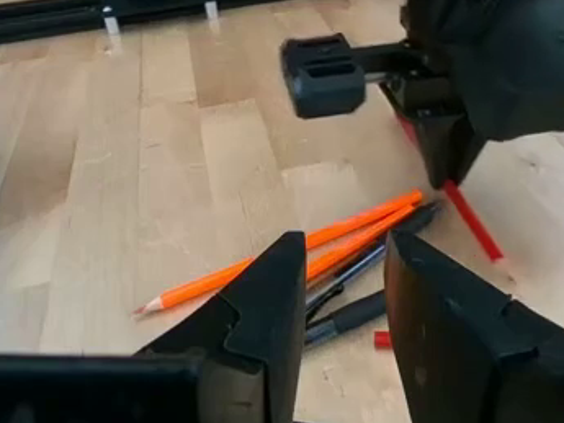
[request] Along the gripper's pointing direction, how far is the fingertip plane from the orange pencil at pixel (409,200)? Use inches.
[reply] 7.5 inches.
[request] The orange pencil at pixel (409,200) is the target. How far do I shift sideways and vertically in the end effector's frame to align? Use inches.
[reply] Right by 2.1 inches; down by 2.9 inches.
